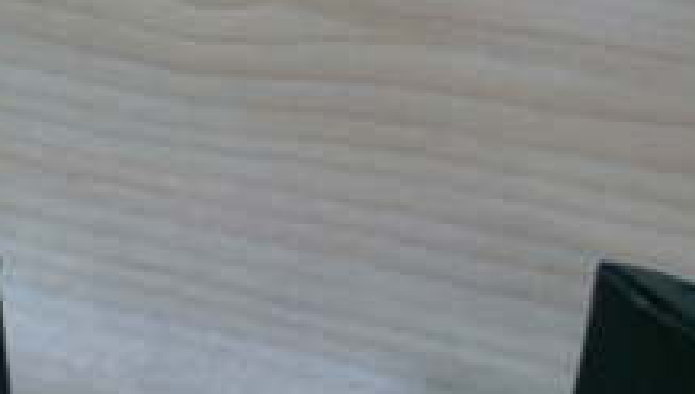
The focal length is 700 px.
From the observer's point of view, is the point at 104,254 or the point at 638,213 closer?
the point at 104,254

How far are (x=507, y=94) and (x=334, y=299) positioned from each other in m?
0.061

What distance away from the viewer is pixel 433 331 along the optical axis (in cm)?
13.1

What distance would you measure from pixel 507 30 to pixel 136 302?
102 mm

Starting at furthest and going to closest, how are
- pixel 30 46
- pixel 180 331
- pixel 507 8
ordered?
pixel 507 8
pixel 30 46
pixel 180 331

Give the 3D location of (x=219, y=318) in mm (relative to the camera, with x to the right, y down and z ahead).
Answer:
(-24, 22, 125)

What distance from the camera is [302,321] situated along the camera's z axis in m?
0.127

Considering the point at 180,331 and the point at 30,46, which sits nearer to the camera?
the point at 180,331

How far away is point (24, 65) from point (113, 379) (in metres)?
0.072

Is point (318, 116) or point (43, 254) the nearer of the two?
point (43, 254)

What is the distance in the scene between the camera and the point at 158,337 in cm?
12.1

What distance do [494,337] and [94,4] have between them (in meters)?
0.110

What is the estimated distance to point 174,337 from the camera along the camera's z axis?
12.2 centimetres

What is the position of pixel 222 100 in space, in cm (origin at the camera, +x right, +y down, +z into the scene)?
(-2.7, -2.0, 14.6)

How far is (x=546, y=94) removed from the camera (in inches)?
6.28

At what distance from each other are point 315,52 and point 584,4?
0.064 metres

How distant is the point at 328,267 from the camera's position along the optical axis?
0.436 feet

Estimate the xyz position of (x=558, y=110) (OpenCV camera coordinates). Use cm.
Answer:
(4.4, -1.8, 15.8)

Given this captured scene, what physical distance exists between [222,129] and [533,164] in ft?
0.209

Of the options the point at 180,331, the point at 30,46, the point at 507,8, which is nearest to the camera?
the point at 180,331

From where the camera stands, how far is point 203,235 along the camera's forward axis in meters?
0.132

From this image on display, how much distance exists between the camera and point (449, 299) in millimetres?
134

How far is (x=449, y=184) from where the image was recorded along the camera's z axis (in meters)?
0.146
